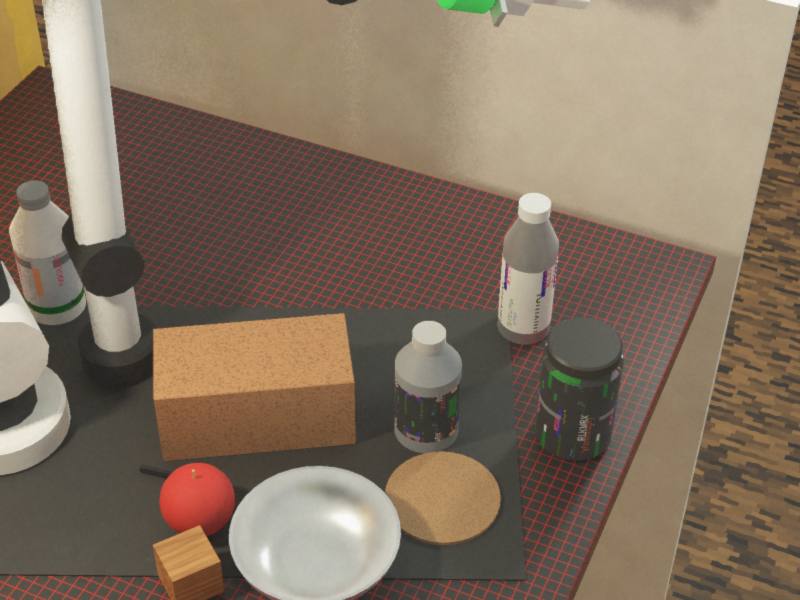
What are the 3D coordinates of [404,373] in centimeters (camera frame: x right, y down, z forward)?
(0.4, 6.6, 130.8)

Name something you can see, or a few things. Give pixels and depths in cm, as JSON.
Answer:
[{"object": "block", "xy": [189, 566], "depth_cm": 121.5}]

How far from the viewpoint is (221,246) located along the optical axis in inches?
61.96

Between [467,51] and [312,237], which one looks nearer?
[312,237]

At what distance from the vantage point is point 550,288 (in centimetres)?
142.7

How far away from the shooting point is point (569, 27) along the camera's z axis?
1.629 meters

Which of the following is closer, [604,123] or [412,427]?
[412,427]

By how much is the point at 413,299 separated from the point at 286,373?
9.39 inches

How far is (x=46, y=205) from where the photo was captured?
4.601 ft

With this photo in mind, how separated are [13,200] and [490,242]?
0.532 meters

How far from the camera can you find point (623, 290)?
60.16 inches

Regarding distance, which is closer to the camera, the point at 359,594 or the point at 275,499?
the point at 359,594

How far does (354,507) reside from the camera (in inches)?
50.94

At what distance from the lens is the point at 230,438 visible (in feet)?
4.404

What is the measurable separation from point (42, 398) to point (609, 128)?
2.382 ft

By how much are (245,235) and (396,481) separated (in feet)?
1.259

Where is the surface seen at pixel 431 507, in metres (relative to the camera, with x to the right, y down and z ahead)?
(0.028, 0.186, 1.311)

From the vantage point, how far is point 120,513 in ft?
4.294
